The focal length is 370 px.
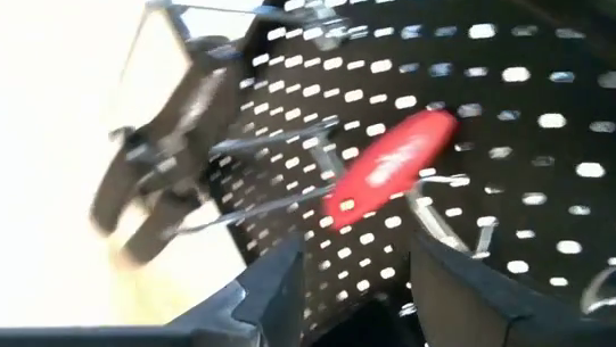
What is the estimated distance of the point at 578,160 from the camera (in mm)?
147

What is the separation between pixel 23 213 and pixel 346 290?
24.8 cm

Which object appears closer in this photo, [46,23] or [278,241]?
[278,241]

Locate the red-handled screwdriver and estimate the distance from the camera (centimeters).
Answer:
(392, 164), 17.6 centimeters

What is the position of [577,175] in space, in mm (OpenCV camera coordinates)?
(112, 1, 147)

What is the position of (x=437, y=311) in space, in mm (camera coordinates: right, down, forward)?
(30, 32, 82)

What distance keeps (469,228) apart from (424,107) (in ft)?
0.220

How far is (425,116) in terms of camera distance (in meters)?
0.184

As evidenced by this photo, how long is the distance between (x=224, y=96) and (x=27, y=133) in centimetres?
26.6

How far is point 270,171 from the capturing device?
0.984ft

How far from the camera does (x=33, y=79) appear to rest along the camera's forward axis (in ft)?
1.137

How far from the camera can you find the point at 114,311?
11.03 inches

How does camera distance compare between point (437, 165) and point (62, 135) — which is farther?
point (62, 135)

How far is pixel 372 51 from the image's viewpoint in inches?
8.30

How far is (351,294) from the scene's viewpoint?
0.849 ft

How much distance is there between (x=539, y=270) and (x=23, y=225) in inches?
13.25

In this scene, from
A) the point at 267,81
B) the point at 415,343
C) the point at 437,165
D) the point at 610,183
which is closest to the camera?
the point at 610,183

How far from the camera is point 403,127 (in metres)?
0.185
